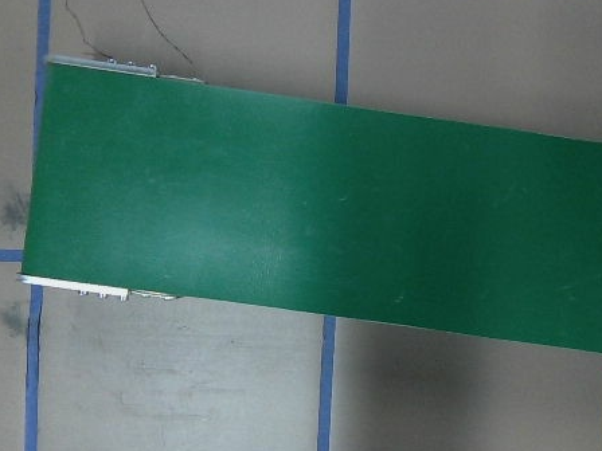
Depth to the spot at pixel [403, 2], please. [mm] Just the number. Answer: 512
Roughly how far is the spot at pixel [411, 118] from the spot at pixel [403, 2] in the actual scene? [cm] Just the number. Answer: 12.8
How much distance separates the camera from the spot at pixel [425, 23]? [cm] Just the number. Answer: 51.0
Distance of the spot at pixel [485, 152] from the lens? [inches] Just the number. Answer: 17.2
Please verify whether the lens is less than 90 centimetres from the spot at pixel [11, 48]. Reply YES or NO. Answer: YES
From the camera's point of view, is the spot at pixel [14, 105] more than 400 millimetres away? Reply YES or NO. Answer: YES
